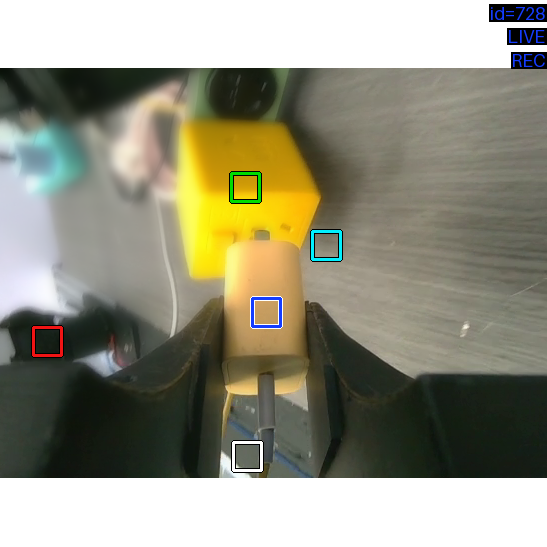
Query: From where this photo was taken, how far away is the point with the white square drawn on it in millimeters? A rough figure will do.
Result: 369 millimetres.
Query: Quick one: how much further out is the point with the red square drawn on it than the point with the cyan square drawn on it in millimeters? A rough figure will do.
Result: 264 millimetres.
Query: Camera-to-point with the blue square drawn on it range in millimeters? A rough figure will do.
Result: 123 millimetres.
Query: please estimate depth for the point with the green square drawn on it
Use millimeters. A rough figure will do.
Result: 169 millimetres.
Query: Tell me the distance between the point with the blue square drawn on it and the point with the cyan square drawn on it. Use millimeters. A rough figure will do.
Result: 122 millimetres.
